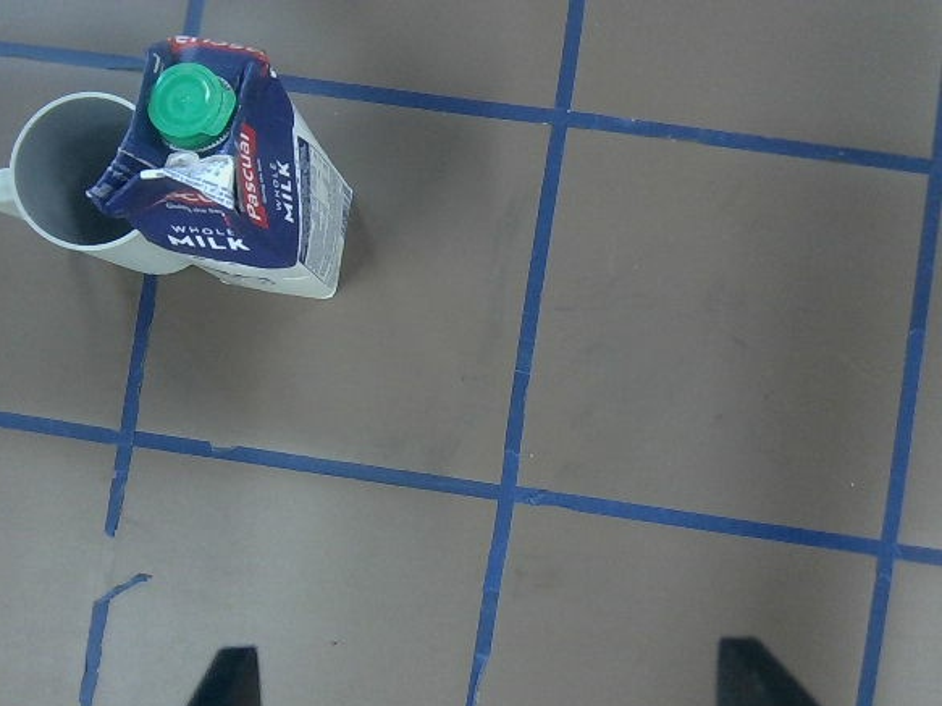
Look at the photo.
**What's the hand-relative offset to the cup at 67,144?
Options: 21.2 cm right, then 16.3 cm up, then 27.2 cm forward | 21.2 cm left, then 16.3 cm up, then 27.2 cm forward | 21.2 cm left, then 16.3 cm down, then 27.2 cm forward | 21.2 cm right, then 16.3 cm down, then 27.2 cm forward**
21.2 cm left, then 16.3 cm up, then 27.2 cm forward

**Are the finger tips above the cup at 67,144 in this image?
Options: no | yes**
no

